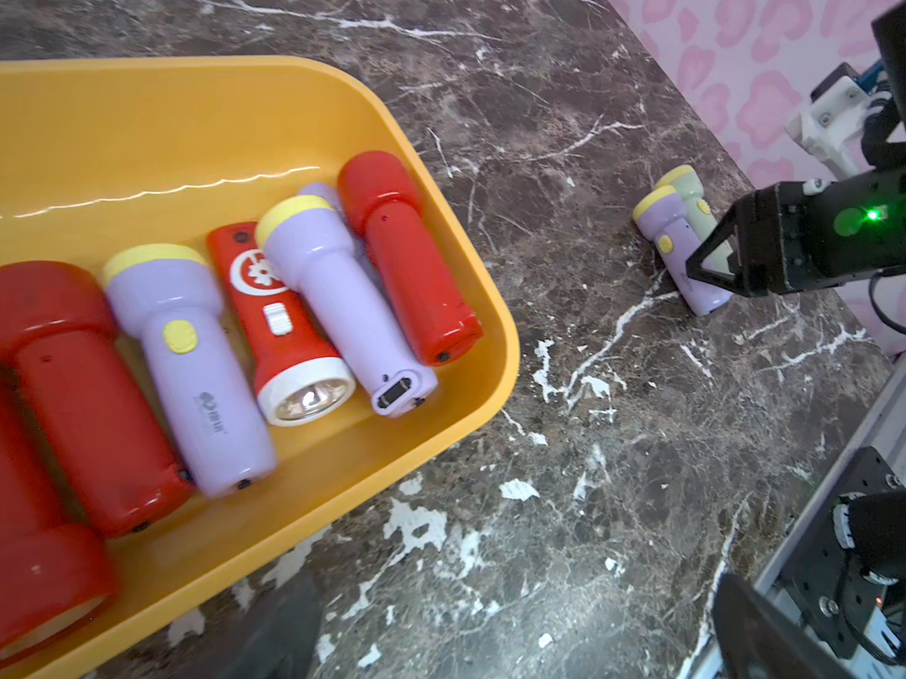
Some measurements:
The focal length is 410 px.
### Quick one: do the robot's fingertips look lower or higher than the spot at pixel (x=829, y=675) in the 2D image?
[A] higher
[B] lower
A

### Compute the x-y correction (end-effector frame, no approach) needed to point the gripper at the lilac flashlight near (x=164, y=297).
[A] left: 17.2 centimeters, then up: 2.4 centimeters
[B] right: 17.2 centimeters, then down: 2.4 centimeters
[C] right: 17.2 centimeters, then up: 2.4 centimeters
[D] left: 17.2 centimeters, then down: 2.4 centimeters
A

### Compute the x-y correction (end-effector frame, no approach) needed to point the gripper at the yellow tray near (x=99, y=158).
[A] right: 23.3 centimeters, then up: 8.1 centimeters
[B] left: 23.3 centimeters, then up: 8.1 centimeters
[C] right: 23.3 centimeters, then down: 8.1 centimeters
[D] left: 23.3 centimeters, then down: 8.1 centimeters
B

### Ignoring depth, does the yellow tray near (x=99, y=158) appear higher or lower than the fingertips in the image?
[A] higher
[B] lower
A

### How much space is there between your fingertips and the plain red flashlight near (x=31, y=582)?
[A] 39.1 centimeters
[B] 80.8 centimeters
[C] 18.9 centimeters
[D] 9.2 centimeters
C

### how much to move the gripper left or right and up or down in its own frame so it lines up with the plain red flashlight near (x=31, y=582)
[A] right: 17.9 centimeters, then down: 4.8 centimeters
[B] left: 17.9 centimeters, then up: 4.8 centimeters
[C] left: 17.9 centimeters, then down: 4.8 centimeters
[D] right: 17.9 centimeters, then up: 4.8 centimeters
C

